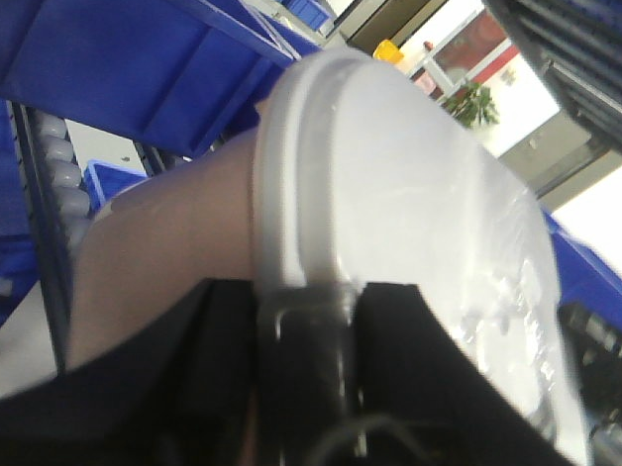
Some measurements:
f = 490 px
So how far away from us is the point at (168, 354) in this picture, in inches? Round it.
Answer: Around 3 inches.
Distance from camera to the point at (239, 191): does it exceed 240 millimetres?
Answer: No
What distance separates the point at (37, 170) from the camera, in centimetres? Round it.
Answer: Roughly 48 centimetres.
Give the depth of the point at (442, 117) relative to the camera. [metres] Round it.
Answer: Roughly 0.18 metres.
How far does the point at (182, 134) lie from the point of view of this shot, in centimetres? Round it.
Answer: The point at (182, 134) sits about 58 centimetres away.
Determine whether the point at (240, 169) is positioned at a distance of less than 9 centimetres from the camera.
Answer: No
